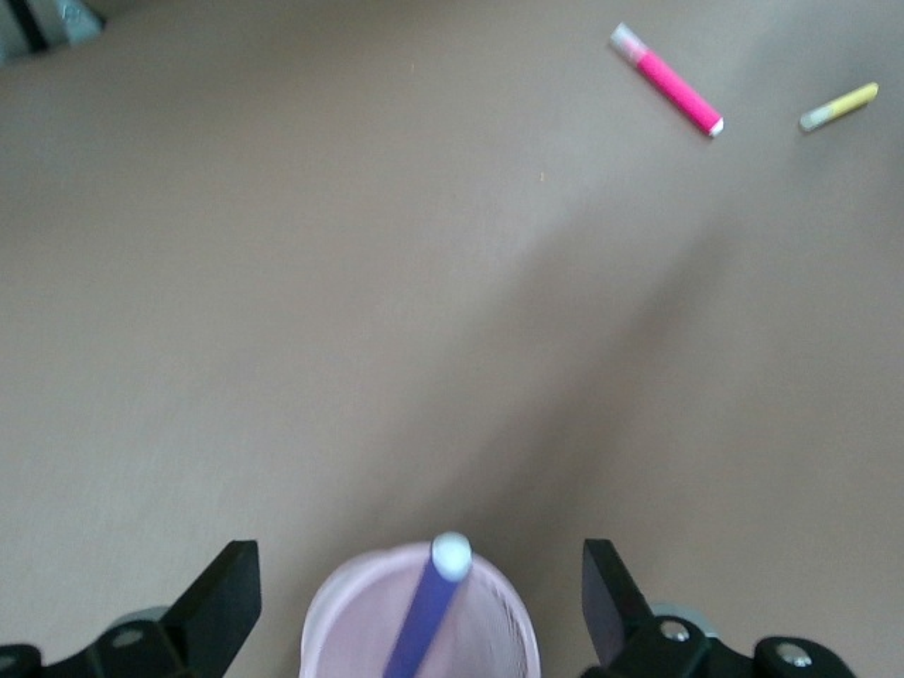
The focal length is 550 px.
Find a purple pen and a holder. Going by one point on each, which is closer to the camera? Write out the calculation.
Purple pen: pixel (423, 623), depth ~ 21.2 cm
Holder: pixel (352, 626), depth ~ 26.7 cm
Compare the depths: 21.2 < 26.7
Answer: purple pen
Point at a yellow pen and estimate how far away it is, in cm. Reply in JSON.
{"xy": [838, 106], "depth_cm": 57.5}
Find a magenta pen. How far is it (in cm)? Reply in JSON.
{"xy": [675, 88], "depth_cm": 51.1}
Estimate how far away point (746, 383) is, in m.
0.42
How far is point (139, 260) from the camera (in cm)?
31.7
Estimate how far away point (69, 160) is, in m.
0.32
